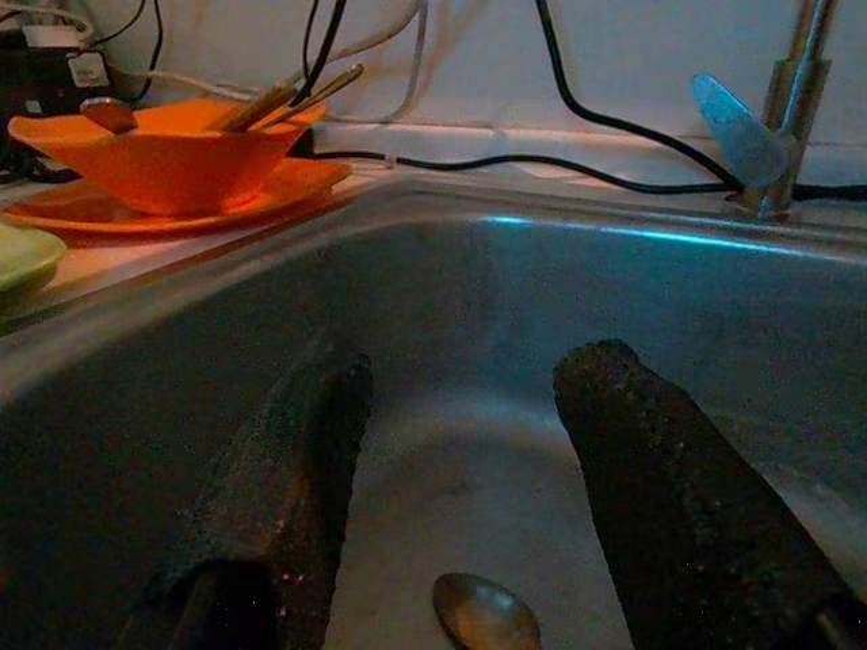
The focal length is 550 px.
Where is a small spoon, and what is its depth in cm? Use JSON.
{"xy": [485, 611], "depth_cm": 29.6}
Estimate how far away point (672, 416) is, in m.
0.074
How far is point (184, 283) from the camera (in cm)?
27.2
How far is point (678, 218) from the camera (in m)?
0.332
